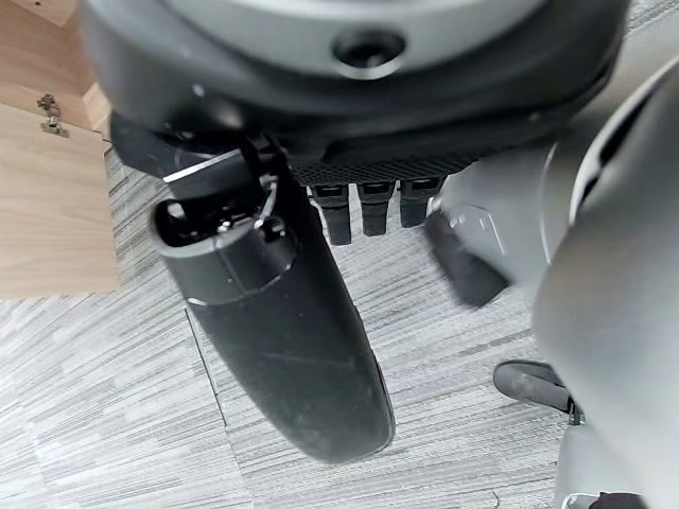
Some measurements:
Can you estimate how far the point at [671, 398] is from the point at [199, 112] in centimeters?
I'd say 10.8cm.
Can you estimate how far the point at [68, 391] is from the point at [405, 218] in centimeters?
I'd say 130.6cm.
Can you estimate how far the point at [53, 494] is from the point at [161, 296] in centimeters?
I'd say 89.2cm.
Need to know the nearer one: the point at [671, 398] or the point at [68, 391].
Closer: the point at [671, 398]
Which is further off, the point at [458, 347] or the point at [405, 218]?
The point at [458, 347] is more distant.
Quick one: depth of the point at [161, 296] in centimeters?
Roughly 84.3cm.
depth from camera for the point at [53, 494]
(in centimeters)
Approximately 106.8cm.
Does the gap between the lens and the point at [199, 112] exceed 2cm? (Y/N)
Y.
